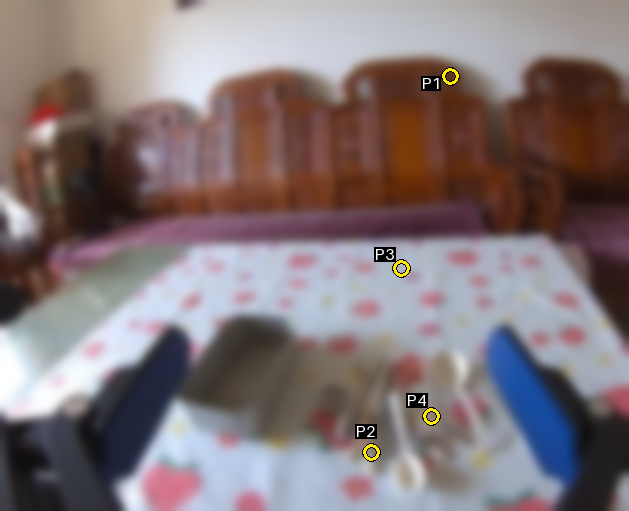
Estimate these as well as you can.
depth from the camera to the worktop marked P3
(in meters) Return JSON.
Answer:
{"value_m": 0.790}
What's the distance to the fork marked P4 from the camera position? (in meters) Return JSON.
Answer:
{"value_m": 0.385}
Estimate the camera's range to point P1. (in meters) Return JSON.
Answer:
{"value_m": 1.324}
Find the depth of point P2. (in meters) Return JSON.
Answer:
{"value_m": 0.379}
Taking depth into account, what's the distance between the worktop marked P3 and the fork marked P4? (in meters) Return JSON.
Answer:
{"value_m": 0.440}
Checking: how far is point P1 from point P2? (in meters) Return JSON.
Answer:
{"value_m": 1.457}
